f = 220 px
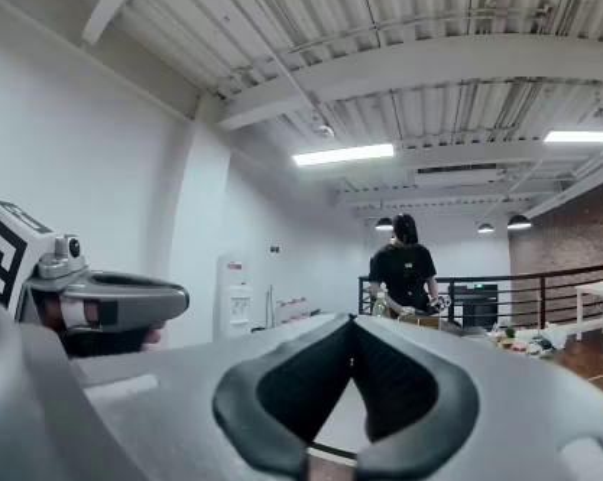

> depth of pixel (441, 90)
The image puts pixel (441, 90) at a depth of 1.61 metres.
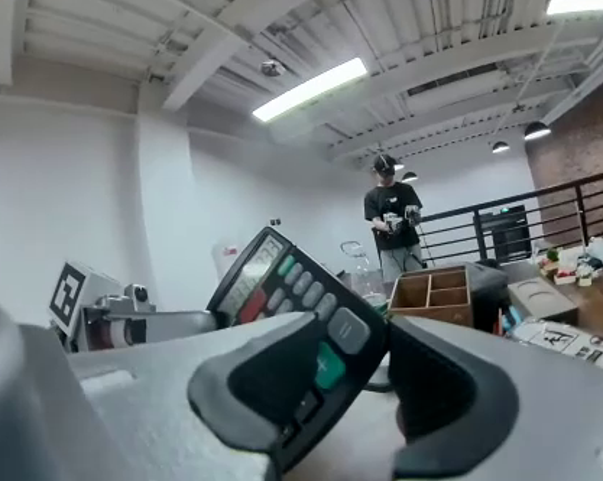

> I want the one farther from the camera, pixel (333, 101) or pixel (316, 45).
Out of pixel (333, 101) and pixel (316, 45), the one further from the camera is pixel (333, 101).
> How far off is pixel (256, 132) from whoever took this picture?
Pixel (256, 132) has a depth from the camera of 3.14 metres.
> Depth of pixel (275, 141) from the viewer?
The distance from the camera to pixel (275, 141) is 3.44 metres.
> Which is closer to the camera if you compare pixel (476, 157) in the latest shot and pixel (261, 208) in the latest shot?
Depth-wise, of pixel (476, 157) in the latest shot and pixel (261, 208) in the latest shot, the nearer is pixel (261, 208) in the latest shot.
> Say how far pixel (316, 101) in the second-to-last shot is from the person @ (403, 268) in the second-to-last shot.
Pixel (316, 101) in the second-to-last shot and the person @ (403, 268) in the second-to-last shot are 1.63 metres apart.
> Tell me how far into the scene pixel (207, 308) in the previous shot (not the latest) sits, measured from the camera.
The depth of pixel (207, 308) in the previous shot (not the latest) is 2.46 metres.
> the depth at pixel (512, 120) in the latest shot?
Relative to the camera, pixel (512, 120) in the latest shot sits at a depth of 3.13 metres.
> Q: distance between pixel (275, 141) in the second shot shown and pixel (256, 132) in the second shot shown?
The distance separating pixel (275, 141) in the second shot shown and pixel (256, 132) in the second shot shown is roughly 0.40 metres.
